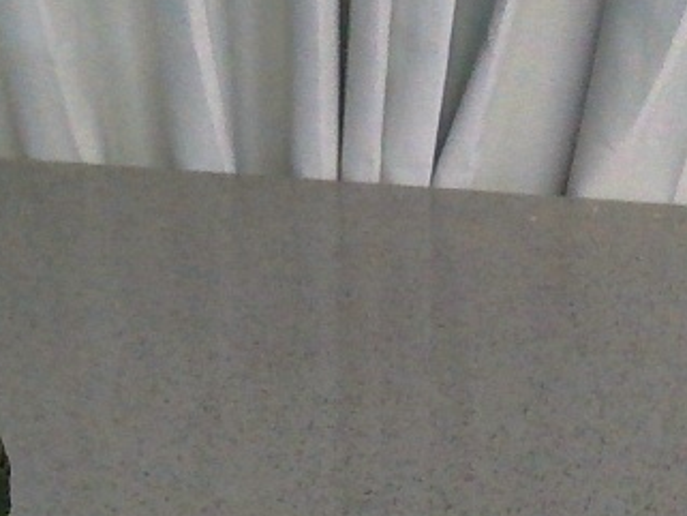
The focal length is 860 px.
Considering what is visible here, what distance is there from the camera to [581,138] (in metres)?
0.645

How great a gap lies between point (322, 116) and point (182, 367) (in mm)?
260

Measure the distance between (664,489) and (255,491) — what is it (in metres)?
0.194

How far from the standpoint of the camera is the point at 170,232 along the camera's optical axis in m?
0.623

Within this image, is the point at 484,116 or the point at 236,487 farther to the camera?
the point at 484,116

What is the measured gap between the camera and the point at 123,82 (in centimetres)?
70.5

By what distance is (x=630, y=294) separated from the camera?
1.815 feet

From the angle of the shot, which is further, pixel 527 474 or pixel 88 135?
pixel 88 135

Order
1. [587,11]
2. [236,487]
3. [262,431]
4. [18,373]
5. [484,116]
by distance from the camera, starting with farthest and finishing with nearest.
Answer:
1. [484,116]
2. [587,11]
3. [18,373]
4. [262,431]
5. [236,487]

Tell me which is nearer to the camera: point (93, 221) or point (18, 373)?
point (18, 373)

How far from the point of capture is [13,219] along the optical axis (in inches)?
25.14

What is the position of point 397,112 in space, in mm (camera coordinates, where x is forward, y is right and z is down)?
(655, 40, -111)

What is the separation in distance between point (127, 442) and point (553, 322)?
26.3 centimetres

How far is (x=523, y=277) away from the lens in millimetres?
571

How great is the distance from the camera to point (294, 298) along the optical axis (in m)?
0.547

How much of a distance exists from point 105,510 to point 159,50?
1.322 feet

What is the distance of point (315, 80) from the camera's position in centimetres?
64.8

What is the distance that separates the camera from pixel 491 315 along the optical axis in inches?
20.93

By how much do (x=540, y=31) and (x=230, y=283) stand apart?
0.280 metres

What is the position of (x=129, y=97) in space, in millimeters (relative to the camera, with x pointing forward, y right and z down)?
(710, -180, -135)

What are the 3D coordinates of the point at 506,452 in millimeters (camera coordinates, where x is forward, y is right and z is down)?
(430, 81, 98)

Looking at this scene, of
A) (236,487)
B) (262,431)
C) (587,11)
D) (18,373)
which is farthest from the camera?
(587,11)

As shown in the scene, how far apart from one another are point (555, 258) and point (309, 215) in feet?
0.595
